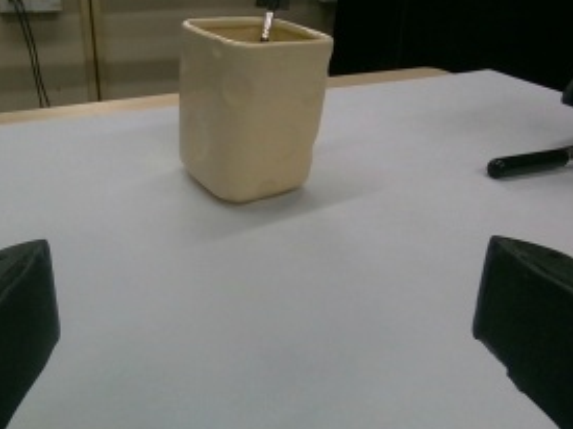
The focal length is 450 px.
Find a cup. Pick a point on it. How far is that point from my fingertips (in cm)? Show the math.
Where the fingertips would meet: pixel (260, 256), depth ~ 11.4 cm
Cup: pixel (253, 107), depth ~ 27.4 cm
Ahead = object depth - fingertip depth = 27.4 - 11.4 = 16.0 cm
Right of the fingertips ~ 0.9 cm
Down from the fingertips ~ -8.0 cm
Total distance = sqrt(ahead**2 + right**2 + down**2) = sqrt(16.0**2 + 0.9**2 + (-8.0)**2) = 17.9 cm
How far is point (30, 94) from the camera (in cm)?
139.7
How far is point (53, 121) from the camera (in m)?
0.426
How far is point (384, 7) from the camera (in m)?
1.440
